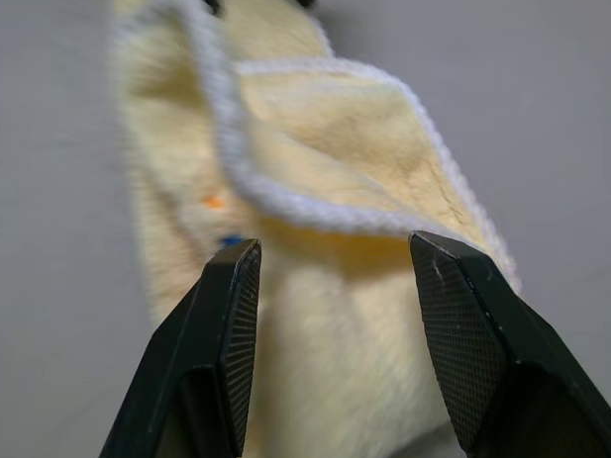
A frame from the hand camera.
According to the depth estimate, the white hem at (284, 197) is 10.4 centimetres from the camera.
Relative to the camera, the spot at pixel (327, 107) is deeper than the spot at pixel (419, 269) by 6.3 centimetres.
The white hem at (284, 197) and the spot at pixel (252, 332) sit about 3.8 centimetres from each other.
